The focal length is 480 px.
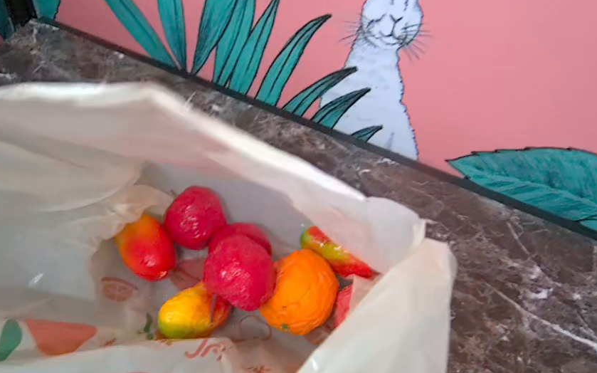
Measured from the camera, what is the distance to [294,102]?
65.8 cm

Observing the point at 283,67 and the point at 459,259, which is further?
the point at 283,67

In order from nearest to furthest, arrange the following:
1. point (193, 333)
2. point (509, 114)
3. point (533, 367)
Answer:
point (193, 333)
point (533, 367)
point (509, 114)

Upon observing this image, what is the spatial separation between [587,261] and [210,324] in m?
0.417

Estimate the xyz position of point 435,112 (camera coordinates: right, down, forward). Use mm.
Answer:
(157, -76, 592)

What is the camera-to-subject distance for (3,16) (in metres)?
0.712

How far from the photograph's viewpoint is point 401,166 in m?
0.597

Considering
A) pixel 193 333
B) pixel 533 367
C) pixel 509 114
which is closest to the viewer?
pixel 193 333

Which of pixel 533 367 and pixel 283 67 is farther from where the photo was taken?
pixel 283 67

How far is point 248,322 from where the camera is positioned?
39.2cm

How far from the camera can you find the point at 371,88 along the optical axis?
0.607 meters

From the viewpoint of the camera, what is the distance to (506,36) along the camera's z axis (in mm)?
520

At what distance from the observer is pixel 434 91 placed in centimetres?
58.0

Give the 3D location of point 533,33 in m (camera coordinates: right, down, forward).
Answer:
(0.224, -0.133, 0.508)

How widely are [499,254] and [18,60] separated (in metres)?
0.641

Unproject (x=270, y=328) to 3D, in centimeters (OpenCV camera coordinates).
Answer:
(-2.5, 11.4, 39.5)

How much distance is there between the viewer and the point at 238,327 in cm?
38.9

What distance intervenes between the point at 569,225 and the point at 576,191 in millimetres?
39

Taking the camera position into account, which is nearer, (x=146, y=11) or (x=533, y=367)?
(x=533, y=367)

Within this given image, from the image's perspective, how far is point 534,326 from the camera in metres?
0.478

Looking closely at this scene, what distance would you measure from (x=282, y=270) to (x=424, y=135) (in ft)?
0.974

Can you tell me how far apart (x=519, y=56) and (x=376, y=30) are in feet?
0.488

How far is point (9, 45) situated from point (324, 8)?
1.409ft
